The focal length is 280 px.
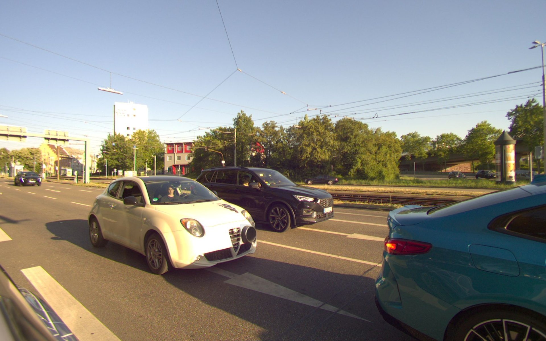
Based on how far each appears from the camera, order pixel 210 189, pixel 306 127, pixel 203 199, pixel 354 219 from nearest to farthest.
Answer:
pixel 203 199
pixel 210 189
pixel 354 219
pixel 306 127

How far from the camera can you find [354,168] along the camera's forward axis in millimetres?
48196

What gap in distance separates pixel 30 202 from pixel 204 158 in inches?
2160

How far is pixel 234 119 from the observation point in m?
62.8

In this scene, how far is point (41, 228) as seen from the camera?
26.2 feet

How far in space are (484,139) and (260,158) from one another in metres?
56.5

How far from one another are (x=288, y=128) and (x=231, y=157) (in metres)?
14.5

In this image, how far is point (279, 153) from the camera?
63.1 m

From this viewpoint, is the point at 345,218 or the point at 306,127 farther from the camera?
the point at 306,127

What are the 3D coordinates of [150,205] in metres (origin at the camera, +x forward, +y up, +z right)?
(4.46, -0.56, -1.86)

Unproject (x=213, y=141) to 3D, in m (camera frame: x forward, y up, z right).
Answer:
(64.38, 6.27, -12.58)

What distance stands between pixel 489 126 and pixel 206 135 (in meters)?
70.2

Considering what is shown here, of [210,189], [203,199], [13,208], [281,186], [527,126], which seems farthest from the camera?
[527,126]

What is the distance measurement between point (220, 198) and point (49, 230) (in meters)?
5.58

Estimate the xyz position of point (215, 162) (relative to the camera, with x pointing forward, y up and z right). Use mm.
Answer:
(68470, 1589, -12877)

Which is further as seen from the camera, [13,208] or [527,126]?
[527,126]

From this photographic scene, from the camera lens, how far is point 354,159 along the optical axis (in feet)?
158

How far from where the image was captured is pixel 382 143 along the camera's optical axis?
62.6 metres

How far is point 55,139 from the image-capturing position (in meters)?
35.6

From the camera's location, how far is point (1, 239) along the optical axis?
261 inches

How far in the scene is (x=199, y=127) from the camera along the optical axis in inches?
1038

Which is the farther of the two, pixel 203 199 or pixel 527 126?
pixel 527 126

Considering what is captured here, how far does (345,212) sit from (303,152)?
36.4m
